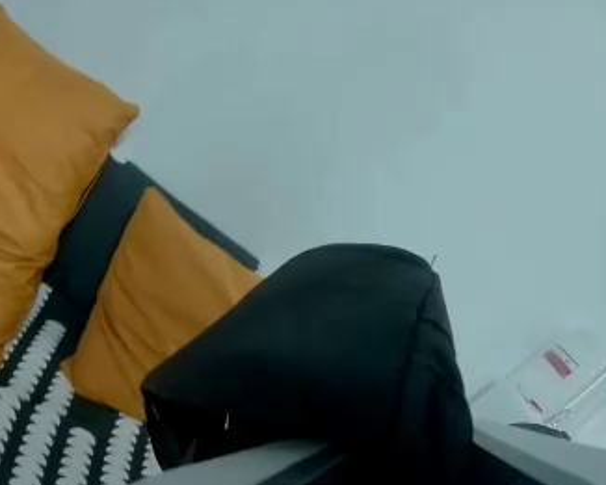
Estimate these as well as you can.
the spot at pixel x=290, y=181 depth from viewpoint	63 cm.
camera proximity the spot at pixel x=603, y=307 vs the spot at pixel x=495, y=82	The spot at pixel x=495, y=82.
the spot at pixel x=289, y=36 depth (from camera)	51 cm.
the spot at pixel x=504, y=279 camera distance	79 cm.
camera range to the spot at pixel x=536, y=326	91 cm.
viewer distance to the spot at pixel x=370, y=164	62 cm.
estimated 3D distance, the spot at pixel x=370, y=164 to the spot at pixel x=603, y=307	160 cm.
